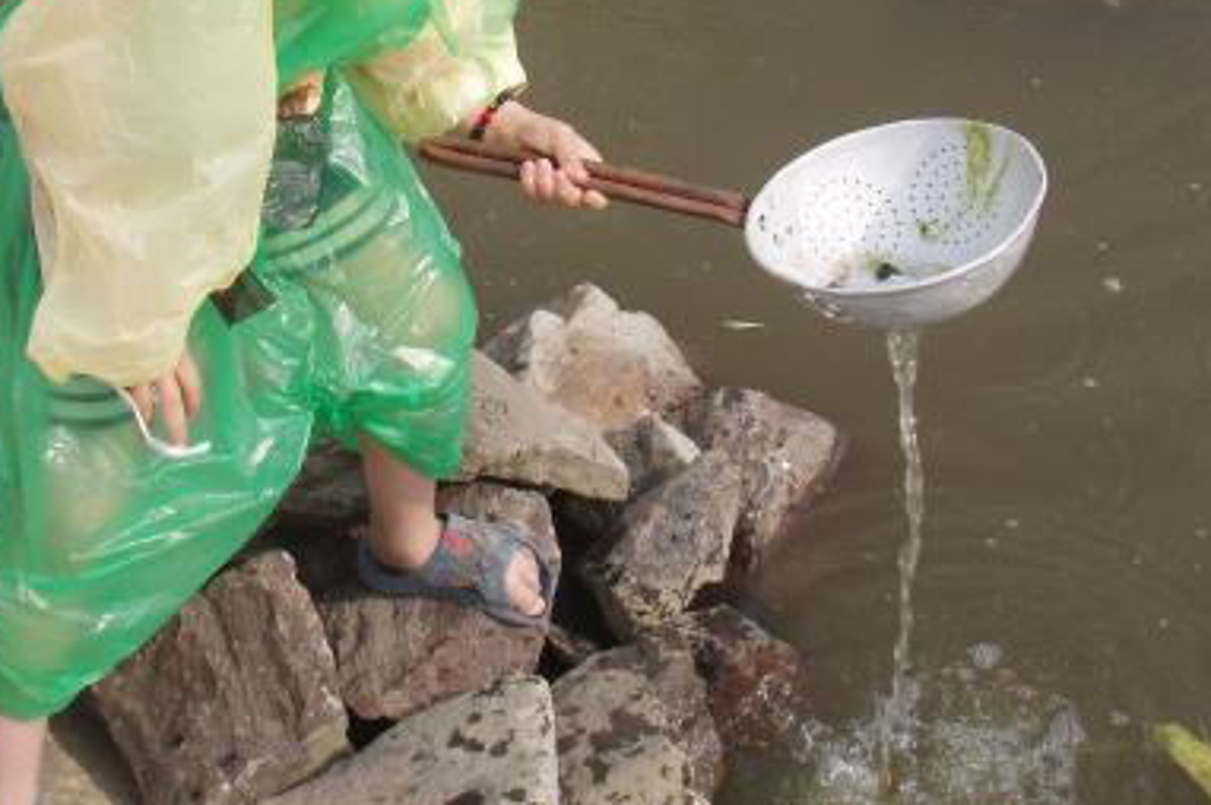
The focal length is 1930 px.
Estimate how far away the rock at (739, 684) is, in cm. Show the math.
Edge pixels: (726, 603), (774, 740)
Physical size ≈ 21.8 cm
Size in the image = √((774 − 726)² + (740 − 603)²) = 145 px
Depth = focal length × physical size / size in the image = 1930 × 21.8 / 145 = 290.2 cm
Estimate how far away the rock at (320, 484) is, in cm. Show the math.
Edge pixels: (276, 510), (365, 510)
Physical size ≈ 13.6 cm
Size in the image = 365 − 276 = 89 px
Depth = focal length × physical size / size in the image = 1930 × 13.6 / 89 = 294.9 cm
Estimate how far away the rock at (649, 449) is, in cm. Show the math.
Edge pixels: (630, 489), (700, 450)
Physical size ≈ 13.2 cm
Size in the image = √((700 − 630)² + (489 − 450)²) = 80 px
Depth = focal length × physical size / size in the image = 1930 × 13.2 / 80 = 318.4 cm
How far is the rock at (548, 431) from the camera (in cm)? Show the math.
Edge pixels: (463, 448), (630, 474)
Physical size ≈ 25.8 cm
Size in the image = √((630 − 463)² + (474 − 448)²) = 169 px
Depth = focal length × physical size / size in the image = 1930 × 25.8 / 169 = 294.6 cm
